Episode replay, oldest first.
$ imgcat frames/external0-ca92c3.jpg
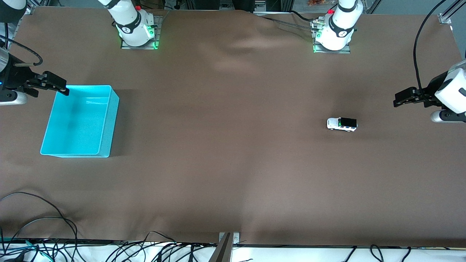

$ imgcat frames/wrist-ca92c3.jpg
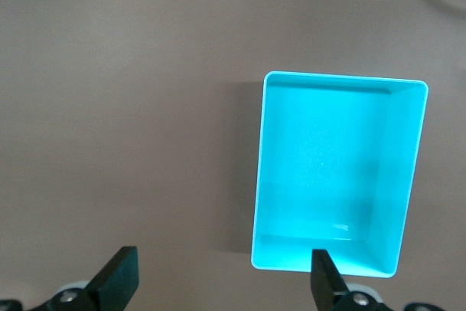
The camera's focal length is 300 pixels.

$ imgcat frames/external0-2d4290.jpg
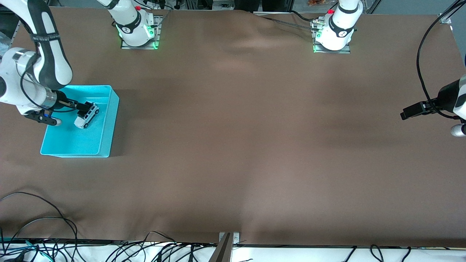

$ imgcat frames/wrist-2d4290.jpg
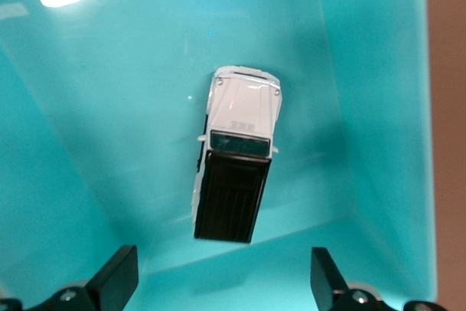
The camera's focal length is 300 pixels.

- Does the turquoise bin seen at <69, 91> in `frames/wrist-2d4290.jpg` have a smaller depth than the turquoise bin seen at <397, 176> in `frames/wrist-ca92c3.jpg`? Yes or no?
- yes
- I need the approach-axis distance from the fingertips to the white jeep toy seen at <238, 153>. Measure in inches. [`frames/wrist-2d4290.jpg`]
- 1.4 inches
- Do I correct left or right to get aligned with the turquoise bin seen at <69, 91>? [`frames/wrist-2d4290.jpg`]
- left
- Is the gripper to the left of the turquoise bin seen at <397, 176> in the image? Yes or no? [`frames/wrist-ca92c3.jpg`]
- yes
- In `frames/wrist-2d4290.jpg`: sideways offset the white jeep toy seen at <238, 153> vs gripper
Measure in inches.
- right 0.2 inches
